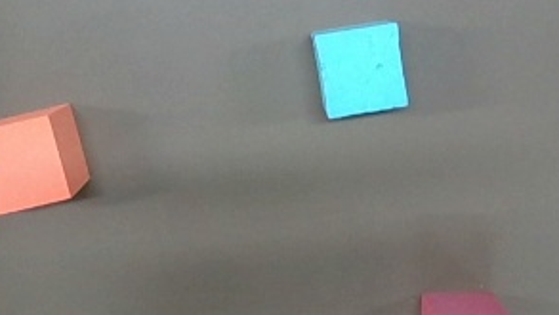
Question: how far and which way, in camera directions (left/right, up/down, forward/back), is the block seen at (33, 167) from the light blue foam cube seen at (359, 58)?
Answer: left: 23.0 cm, then down: 7.6 cm, then forward: 1.0 cm

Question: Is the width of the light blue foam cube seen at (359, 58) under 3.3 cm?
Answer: no

